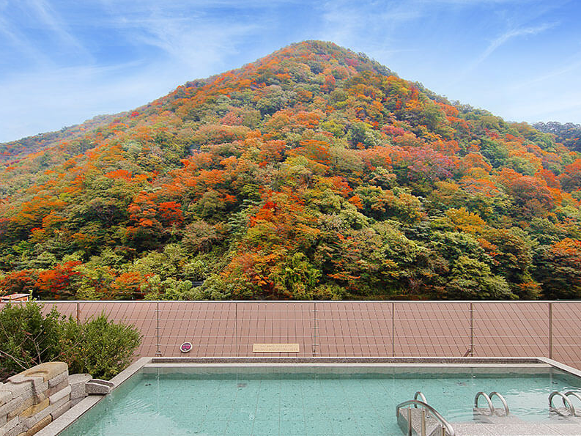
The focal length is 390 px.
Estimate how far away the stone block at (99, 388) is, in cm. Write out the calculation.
Opposite edges: (85, 386), (113, 386)
Physical size ~ 34.4 cm
Size in the image = 113 - 85 = 28 px
Depth = focal length * physical size / size in the image = 390 * 34.4 / 28 = 479.1 cm
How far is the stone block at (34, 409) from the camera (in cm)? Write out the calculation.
Opposite edges: (20, 416), (48, 399)
Physical size ~ 32.3 cm
Size in the image = sqrt((48 - 20)**2 + (416 - 399)**2) = 33 px
Depth = focal length * physical size / size in the image = 390 * 32.3 / 33 = 381.7 cm
